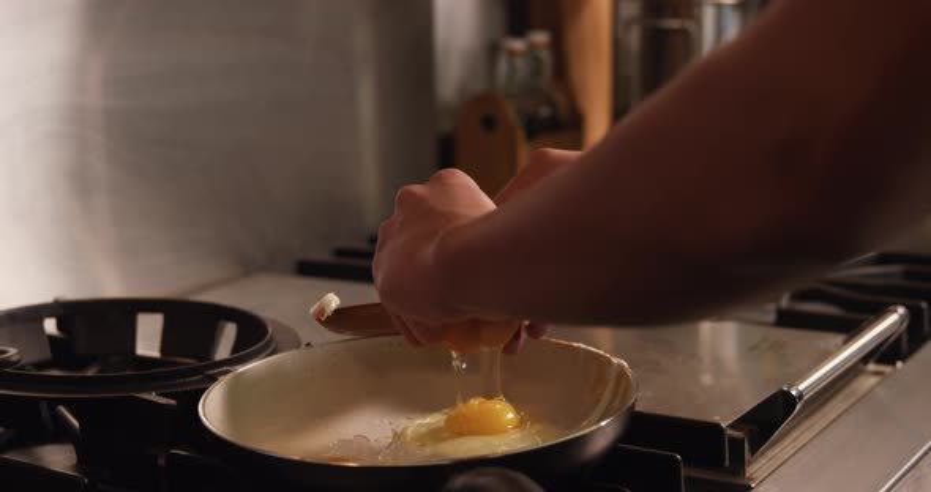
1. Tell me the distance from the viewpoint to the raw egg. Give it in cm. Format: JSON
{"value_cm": 113.6}
